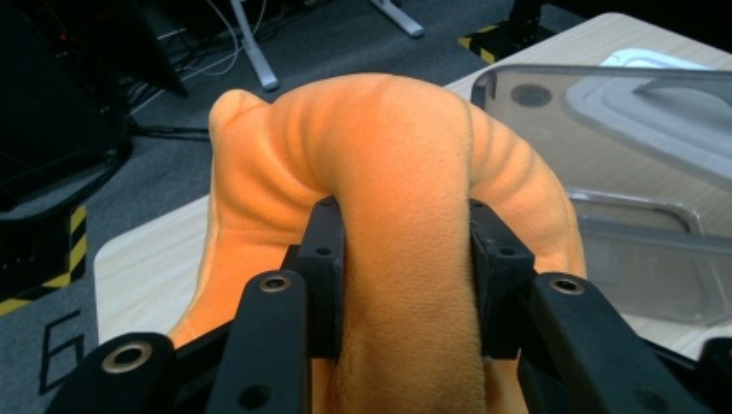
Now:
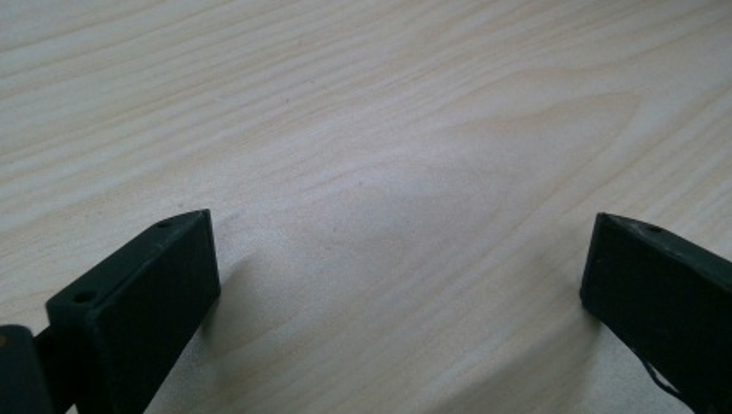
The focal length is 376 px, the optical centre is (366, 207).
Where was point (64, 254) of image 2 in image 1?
out of view
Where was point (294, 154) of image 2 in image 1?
out of view
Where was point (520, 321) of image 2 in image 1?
out of view
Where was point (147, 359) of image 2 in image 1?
on the gripper
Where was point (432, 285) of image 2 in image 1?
out of view
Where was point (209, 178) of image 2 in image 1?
out of view
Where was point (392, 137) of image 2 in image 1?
out of view
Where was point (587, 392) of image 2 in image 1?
out of view
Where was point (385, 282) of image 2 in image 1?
out of view
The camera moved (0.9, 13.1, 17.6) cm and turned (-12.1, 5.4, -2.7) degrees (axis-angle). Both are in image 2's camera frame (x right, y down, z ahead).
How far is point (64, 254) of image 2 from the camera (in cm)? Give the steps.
Match in image 1: out of view, so can't triangulate
Estimated depth ≈ 10.4 cm
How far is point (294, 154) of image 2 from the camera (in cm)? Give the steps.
Match in image 1: out of view, so can't triangulate
Estimated depth ≈ 11.7 cm
